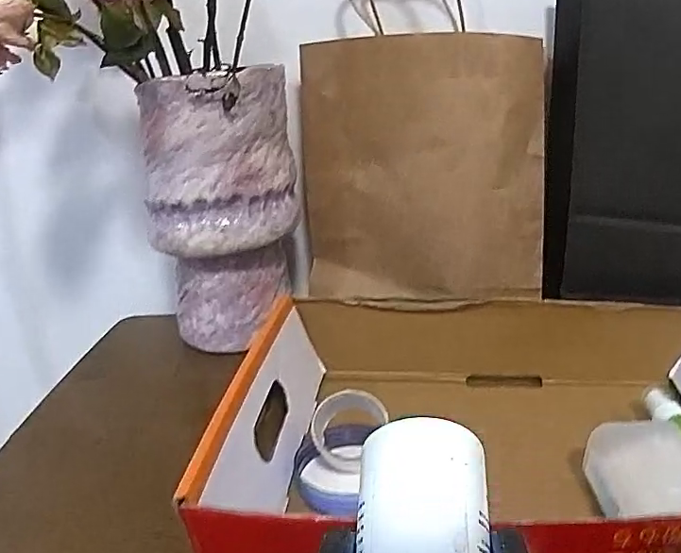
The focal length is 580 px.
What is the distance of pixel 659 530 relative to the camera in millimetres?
189

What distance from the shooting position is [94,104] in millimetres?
550

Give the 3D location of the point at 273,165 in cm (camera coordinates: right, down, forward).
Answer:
(-5.4, -8.8, 45.4)

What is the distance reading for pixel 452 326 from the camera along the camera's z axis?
0.412 meters

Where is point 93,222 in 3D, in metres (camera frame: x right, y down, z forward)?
(-0.268, -0.068, 0.593)

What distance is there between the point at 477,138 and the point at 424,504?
388 mm

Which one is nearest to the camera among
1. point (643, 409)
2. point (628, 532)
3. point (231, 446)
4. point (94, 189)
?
point (628, 532)

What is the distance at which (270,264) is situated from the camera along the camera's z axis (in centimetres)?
49.2

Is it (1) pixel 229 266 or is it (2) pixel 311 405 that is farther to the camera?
(1) pixel 229 266

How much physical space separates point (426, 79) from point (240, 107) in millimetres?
146

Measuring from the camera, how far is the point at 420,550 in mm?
97

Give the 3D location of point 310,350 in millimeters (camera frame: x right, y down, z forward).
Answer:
(-22, 53, 422)

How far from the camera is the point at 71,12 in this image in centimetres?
41.9

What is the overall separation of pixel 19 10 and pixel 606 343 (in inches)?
19.35

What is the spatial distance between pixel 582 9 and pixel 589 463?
31.4cm

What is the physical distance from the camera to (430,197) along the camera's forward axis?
0.465 meters

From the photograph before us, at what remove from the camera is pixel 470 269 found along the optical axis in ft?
1.535

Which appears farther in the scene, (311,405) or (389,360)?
(389,360)

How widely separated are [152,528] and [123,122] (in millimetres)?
409

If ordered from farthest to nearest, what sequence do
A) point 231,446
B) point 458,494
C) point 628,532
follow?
point 231,446 > point 628,532 > point 458,494

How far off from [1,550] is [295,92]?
0.425m

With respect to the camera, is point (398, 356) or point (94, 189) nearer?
point (398, 356)

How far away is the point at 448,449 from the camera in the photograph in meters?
0.112
